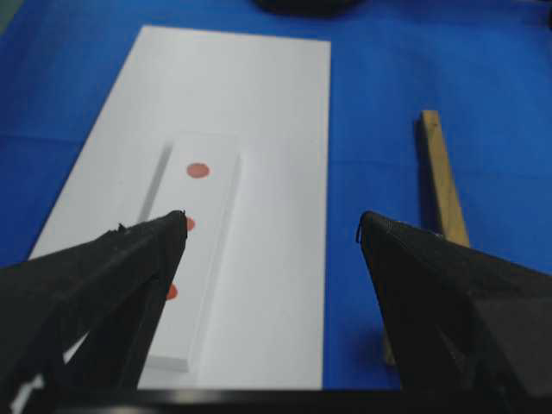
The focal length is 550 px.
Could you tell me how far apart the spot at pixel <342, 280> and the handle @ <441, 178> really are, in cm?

14.2 centimetres

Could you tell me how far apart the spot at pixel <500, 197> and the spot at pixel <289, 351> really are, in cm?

24.9 centimetres

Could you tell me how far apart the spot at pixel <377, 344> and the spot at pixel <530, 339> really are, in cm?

30.8 centimetres

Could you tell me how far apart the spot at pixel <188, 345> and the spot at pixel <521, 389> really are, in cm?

29.3 centimetres

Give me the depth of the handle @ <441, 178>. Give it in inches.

19.1 inches

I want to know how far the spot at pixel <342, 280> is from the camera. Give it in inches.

16.6 inches

